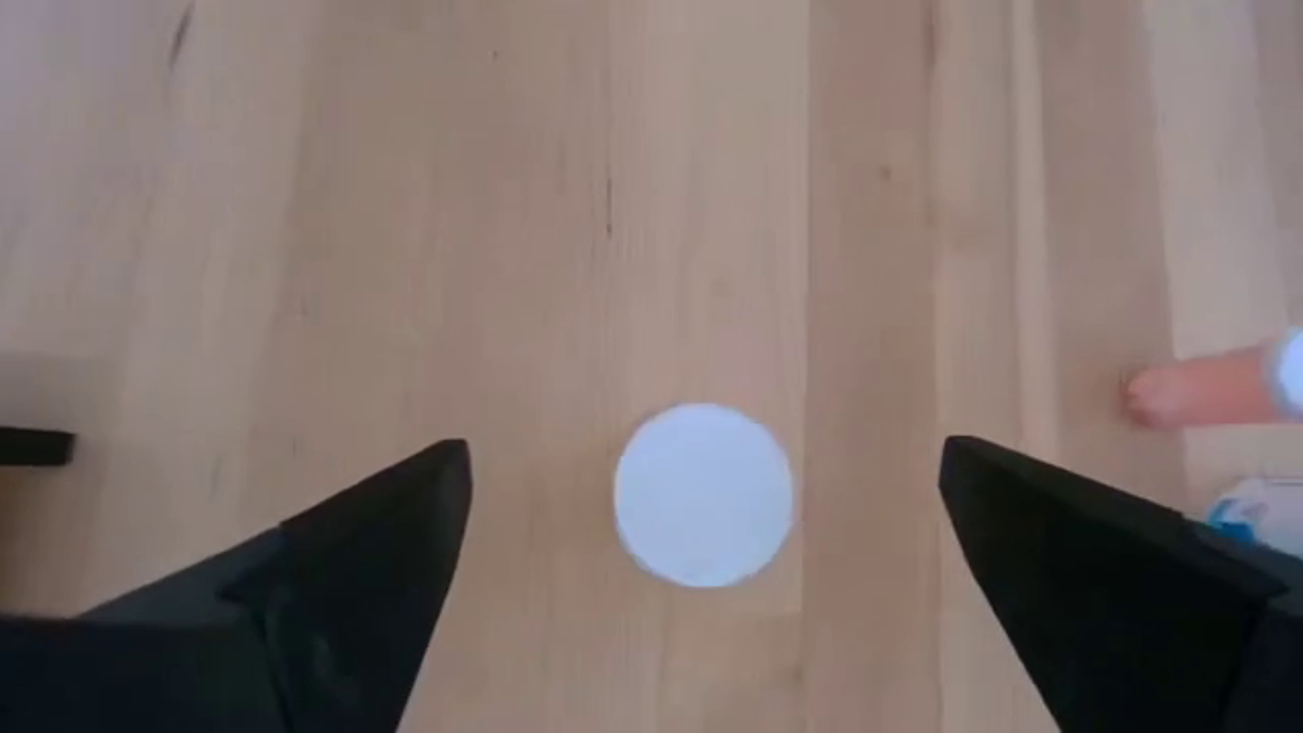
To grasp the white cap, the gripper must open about 1.8 inches.
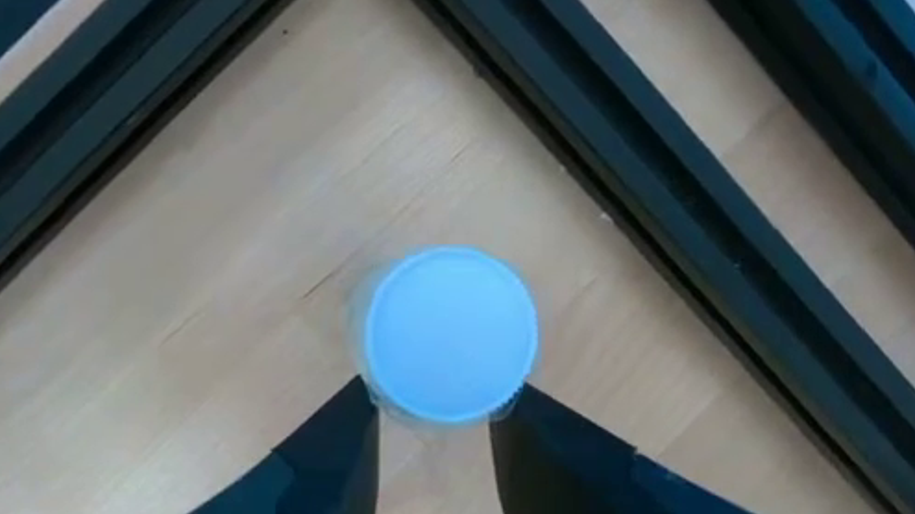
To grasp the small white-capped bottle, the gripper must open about 1.0 inches.
